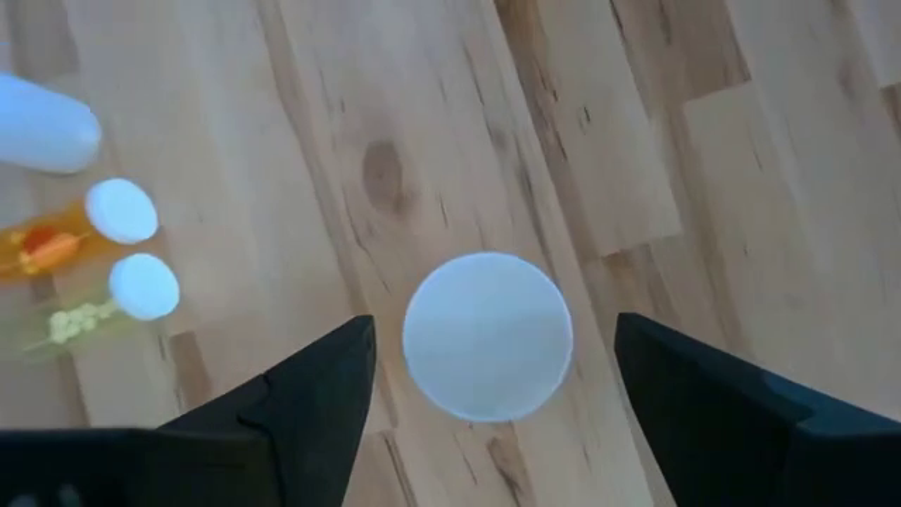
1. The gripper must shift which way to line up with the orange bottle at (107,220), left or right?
Left.
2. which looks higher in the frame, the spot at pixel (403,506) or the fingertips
The fingertips.
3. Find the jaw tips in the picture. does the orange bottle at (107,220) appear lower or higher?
Higher.
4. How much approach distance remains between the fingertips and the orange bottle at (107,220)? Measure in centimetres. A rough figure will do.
7 cm.
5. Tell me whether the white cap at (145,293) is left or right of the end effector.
Left.
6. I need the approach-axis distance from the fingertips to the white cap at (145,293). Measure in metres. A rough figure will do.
0.07 m.
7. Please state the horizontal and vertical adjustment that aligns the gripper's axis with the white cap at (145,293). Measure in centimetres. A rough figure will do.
14 cm left, 2 cm down.
